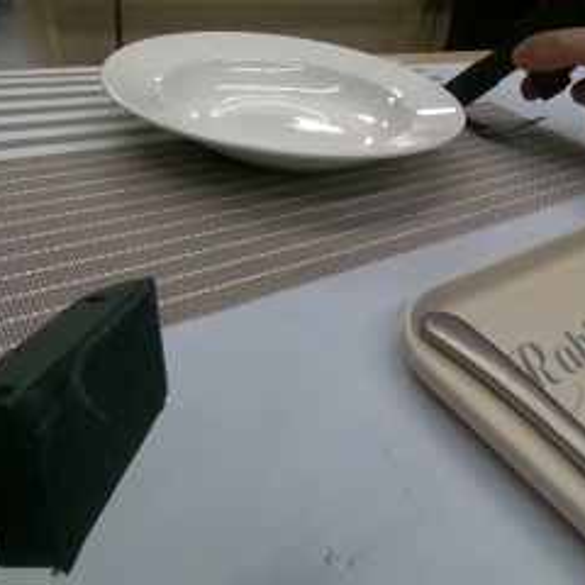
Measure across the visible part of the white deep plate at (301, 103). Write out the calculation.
Actual size ~ 19.8 cm
Edge pixels: (104, 77), (461, 128)
Apparent size = sqrt((461 - 104)**2 + (128 - 77)**2) = 361 px
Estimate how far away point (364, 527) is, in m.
0.143
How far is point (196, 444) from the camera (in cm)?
15.5
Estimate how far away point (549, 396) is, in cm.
18.2
